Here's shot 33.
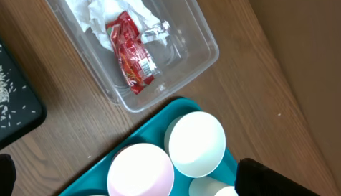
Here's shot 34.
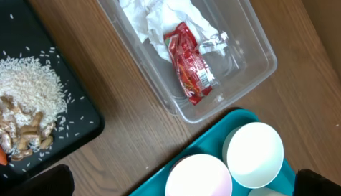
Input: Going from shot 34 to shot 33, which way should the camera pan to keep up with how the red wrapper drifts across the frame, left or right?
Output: left
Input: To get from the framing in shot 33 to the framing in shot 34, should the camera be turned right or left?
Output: left
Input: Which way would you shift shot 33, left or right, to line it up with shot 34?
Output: right
